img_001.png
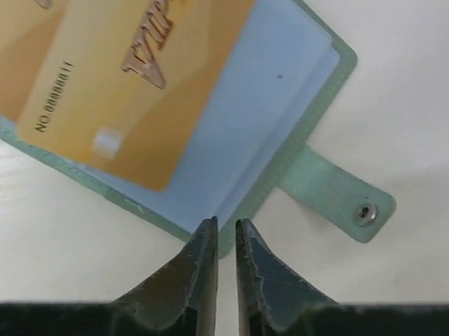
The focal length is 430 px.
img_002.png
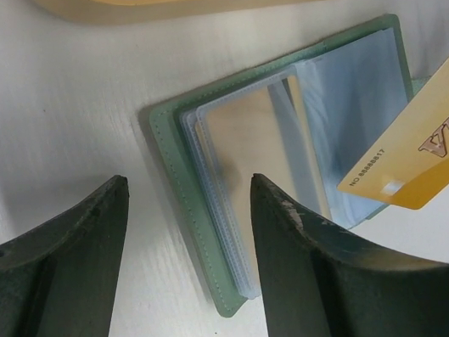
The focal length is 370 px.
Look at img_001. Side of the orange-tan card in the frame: left.
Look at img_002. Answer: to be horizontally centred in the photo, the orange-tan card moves left.
